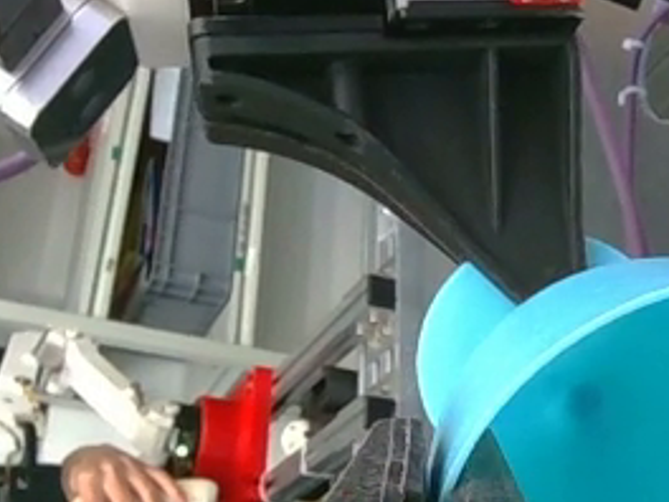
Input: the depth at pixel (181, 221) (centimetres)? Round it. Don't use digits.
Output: two hundred twenty-eight centimetres
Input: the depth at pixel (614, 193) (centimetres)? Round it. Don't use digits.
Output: fifty-nine centimetres
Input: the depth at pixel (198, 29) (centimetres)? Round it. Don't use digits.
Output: twenty-five centimetres
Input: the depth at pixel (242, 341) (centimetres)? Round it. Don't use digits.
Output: two hundred twenty-two centimetres
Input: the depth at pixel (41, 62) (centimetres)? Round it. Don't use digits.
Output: twenty-six centimetres
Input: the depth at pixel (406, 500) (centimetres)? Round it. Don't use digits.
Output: ten centimetres
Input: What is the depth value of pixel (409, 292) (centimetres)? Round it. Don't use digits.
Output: eighty-six centimetres
